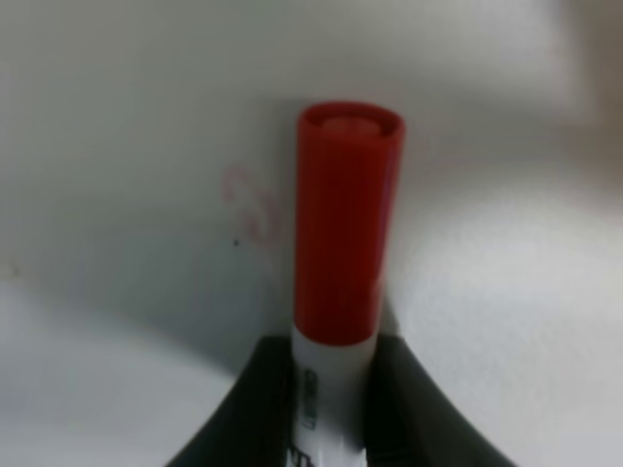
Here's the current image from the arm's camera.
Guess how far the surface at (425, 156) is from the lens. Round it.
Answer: 10 centimeters
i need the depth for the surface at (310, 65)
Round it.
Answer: 9 centimeters
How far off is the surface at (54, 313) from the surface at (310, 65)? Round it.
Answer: 7 centimeters
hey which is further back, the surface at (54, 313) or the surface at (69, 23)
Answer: the surface at (54, 313)
